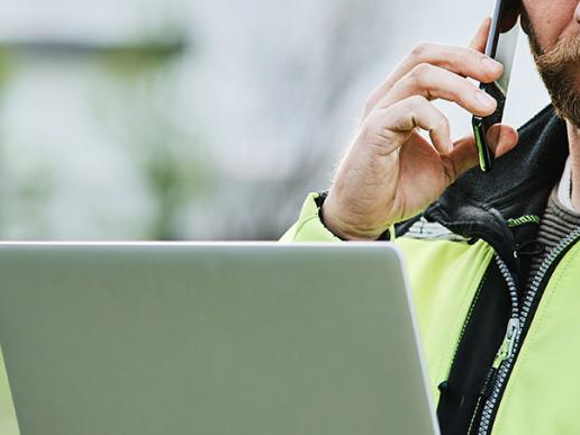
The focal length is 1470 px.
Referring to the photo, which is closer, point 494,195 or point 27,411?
point 27,411

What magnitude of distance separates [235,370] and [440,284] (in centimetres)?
58

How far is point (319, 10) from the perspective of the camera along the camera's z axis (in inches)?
466

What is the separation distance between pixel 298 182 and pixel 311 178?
0.37 ft

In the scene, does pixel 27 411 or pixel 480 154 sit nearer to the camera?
pixel 27 411

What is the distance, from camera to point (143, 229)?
1155 cm

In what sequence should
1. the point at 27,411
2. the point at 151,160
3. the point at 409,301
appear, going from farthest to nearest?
the point at 151,160 > the point at 27,411 > the point at 409,301

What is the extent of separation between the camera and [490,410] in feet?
4.19

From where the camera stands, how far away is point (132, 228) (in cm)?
1156

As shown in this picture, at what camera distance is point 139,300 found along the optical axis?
0.99m

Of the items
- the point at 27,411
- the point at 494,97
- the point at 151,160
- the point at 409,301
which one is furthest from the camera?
the point at 151,160

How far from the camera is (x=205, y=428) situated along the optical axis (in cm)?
99

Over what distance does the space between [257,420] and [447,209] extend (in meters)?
0.63

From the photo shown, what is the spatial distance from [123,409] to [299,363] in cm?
18

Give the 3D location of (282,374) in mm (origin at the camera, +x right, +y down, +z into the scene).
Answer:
(-4, 99, 931)

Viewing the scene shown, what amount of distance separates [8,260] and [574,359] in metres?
0.47

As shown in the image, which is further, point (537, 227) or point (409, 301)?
point (537, 227)

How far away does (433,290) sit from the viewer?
4.93ft

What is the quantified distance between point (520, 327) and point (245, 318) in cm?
44

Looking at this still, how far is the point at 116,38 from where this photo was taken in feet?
40.7

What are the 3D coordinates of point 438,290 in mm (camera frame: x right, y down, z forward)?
(151, 74, 1489)

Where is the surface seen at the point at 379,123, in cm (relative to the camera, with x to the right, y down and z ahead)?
(8, -9, 138)

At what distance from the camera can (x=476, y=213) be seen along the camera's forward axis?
57.7 inches
